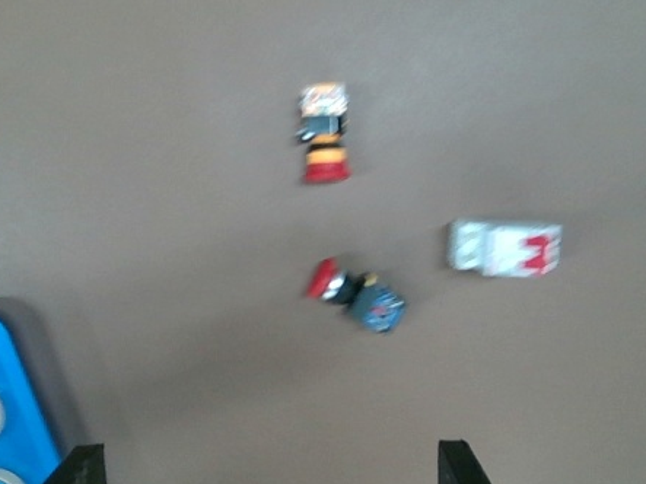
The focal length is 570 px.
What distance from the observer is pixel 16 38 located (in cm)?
47.0

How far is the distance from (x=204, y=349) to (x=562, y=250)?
1.088 ft

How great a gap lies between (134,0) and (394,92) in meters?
0.230

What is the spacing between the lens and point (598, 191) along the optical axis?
0.495 metres

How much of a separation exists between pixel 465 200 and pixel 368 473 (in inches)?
10.62

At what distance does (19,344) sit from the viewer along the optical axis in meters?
0.509

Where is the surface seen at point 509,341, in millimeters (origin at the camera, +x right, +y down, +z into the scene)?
(169, 91, 514)

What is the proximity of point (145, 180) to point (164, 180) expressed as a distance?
0.66 inches

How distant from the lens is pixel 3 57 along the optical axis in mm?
472

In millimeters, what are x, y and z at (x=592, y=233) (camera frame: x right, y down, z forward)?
(237, -7, 500)

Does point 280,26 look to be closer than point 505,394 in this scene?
Yes

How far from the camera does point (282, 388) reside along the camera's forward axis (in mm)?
518

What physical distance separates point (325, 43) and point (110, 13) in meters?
0.183

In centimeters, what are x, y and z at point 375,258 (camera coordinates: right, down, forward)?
(4.6, 1.5, 50.1)

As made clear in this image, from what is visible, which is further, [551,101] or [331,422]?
[331,422]

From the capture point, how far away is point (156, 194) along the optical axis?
1.610 feet

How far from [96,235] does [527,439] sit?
1.432 feet

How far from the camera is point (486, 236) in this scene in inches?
17.50

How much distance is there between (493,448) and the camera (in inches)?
20.80

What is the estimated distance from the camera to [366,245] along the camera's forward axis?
500 millimetres
